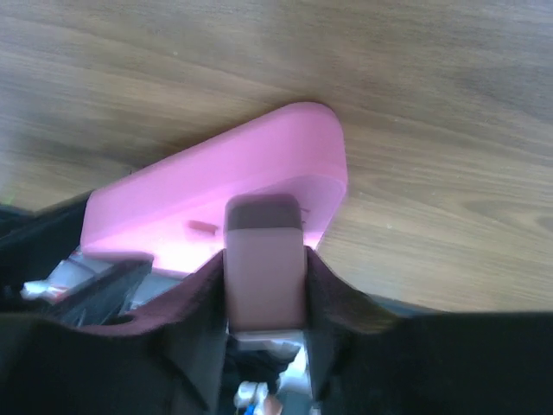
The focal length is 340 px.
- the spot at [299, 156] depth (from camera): 115 millimetres
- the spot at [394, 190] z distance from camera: 164 millimetres
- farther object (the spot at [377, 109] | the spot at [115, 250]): the spot at [115, 250]
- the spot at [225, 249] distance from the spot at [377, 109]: 74 millimetres
